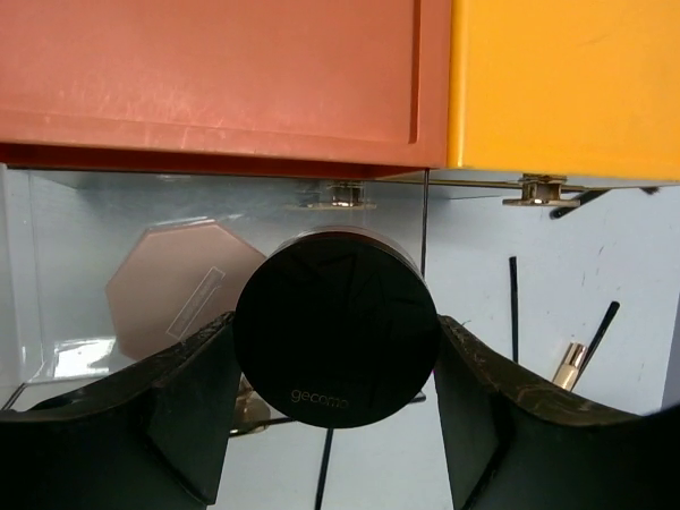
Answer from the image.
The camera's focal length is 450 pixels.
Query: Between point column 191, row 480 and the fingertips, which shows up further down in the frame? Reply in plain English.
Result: Point column 191, row 480 is further down in the frame.
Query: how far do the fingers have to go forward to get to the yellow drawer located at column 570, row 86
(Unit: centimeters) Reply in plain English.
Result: About 10.2 centimeters.
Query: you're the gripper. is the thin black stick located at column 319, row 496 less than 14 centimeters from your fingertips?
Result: no
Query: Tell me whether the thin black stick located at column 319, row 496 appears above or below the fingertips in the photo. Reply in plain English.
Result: In the photo, the thin black stick located at column 319, row 496 is below the fingertips.
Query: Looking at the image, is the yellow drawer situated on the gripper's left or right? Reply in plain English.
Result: I'm going with right.
